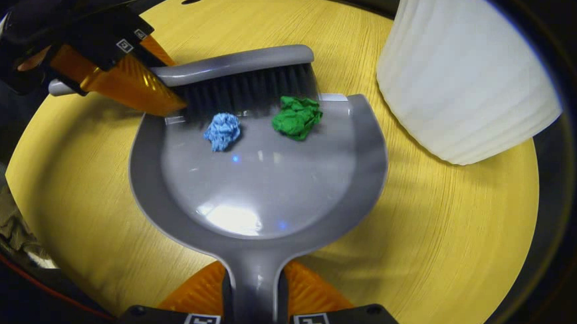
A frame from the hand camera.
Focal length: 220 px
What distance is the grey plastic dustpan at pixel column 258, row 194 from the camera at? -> 16.9 cm
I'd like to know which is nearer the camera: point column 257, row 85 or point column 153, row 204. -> Point column 153, row 204
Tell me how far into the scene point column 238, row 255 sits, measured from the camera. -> 12.1 cm
